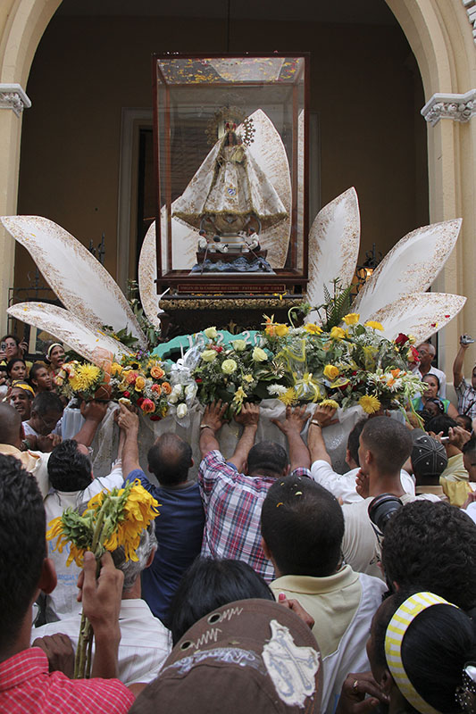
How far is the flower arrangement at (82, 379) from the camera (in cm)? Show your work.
Opposite edges: (55, 377), (111, 389)
Physical span: about 32.6 cm
Span in the image = sqrt((111 - 55)^2 + (389 - 377)^2) = 57 px
Focal length: about 700 px
Depth = focal length * physical span / span in the image = 700 * 32.6 / 57 = 400.4 cm
